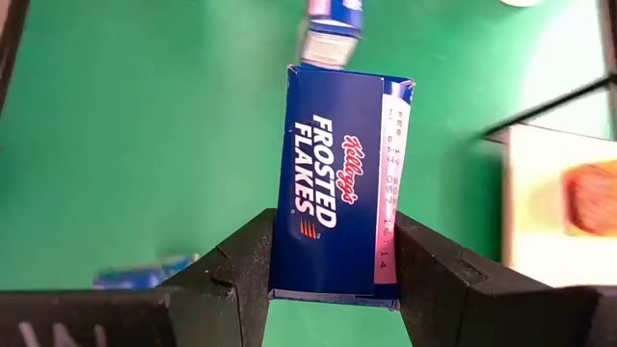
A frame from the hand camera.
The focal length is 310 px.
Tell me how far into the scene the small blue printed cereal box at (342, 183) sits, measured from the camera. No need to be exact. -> 9 cm.
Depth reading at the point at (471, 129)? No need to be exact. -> 38 cm.
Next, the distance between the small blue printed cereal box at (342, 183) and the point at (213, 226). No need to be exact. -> 26 cm.
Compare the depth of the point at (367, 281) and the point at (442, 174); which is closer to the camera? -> The point at (367, 281).
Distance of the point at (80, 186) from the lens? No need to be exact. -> 31 cm.
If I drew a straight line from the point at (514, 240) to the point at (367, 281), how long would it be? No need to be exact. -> 30 cm.
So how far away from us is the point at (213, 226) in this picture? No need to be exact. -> 32 cm.
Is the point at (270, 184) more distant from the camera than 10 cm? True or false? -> True.
